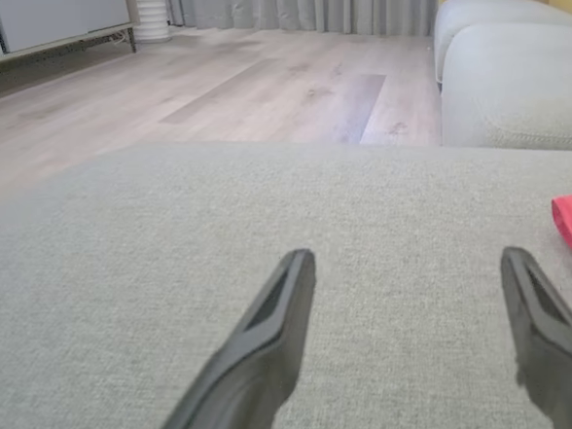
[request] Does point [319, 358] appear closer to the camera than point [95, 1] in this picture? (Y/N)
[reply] Y.
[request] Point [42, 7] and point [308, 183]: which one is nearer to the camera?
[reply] Point [308, 183].
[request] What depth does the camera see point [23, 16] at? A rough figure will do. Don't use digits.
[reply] Two hundred nineteen centimetres.
